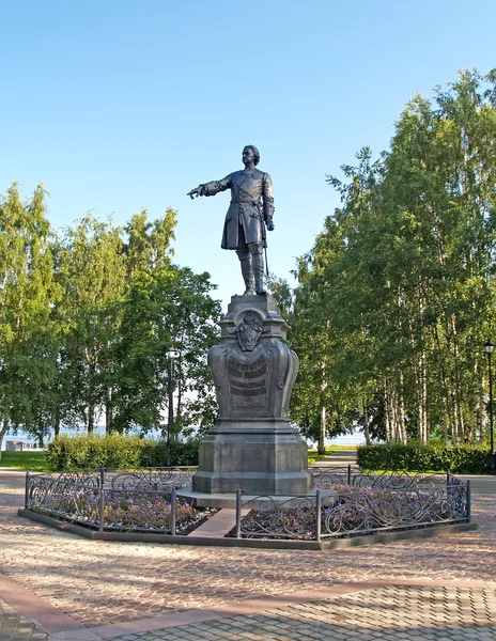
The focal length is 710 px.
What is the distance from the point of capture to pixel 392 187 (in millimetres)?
31891

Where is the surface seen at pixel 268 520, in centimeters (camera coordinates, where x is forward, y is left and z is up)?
(1077, -32, -306)

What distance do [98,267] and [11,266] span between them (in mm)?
7910

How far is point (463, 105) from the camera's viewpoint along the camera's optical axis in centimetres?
3259

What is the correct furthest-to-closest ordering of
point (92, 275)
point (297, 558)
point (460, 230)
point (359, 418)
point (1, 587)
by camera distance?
1. point (359, 418)
2. point (92, 275)
3. point (460, 230)
4. point (297, 558)
5. point (1, 587)

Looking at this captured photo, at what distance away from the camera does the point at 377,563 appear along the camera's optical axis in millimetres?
9008

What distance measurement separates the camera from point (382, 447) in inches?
1205

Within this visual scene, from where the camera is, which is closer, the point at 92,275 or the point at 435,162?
the point at 435,162

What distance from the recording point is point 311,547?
9.95 metres

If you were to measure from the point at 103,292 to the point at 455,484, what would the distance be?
3505 cm

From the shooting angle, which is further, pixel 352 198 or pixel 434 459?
pixel 352 198

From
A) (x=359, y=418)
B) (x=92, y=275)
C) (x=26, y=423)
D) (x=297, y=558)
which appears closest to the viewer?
(x=297, y=558)

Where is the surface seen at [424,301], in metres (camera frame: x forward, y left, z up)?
(32.34, -8.11, 0.86)

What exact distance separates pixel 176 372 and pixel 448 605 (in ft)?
104

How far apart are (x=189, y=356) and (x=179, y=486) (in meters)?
22.6

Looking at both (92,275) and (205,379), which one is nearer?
(205,379)

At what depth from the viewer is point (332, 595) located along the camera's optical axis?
7293 millimetres

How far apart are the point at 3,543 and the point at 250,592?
4.93 metres

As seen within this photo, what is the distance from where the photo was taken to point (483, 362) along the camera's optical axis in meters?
31.6

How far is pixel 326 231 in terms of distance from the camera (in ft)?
145

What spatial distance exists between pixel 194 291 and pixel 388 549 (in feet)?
97.6

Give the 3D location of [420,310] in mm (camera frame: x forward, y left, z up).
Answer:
(31828, -7786, 458)

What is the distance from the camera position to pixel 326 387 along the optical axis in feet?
137
